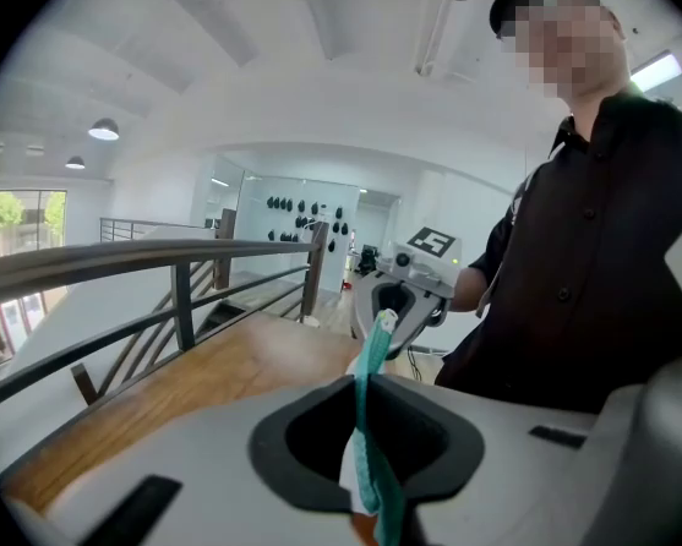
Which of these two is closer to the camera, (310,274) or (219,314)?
(310,274)

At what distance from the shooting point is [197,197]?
2.728 metres

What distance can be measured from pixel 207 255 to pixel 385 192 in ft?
13.069

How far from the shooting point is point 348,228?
4007 mm

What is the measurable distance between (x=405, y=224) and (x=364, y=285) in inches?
148.51

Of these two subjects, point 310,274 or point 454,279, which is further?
point 310,274

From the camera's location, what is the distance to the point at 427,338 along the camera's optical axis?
2033 mm

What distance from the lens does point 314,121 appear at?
1.901m

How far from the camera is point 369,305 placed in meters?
0.181

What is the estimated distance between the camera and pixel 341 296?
13.691 feet

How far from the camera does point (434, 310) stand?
18.4cm

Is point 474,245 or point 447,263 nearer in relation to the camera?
point 447,263

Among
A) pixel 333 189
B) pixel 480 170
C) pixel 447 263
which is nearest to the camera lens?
pixel 447 263

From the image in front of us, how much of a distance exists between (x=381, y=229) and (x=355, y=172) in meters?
2.723

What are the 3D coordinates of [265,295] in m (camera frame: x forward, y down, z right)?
(3.183, 0.392, -1.357)

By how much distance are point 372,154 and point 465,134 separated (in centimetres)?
114.2

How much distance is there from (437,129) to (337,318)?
2902 mm

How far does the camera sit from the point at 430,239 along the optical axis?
22.8 cm

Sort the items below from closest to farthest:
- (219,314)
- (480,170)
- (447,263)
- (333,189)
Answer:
1. (447,263)
2. (480,170)
3. (219,314)
4. (333,189)

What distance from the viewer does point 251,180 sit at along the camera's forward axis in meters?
4.050

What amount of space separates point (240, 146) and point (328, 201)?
2141mm

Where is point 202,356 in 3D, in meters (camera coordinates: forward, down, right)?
(0.427, 0.226, -0.392)

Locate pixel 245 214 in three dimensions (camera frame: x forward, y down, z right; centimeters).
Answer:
(414.9, -140.2, -229.4)
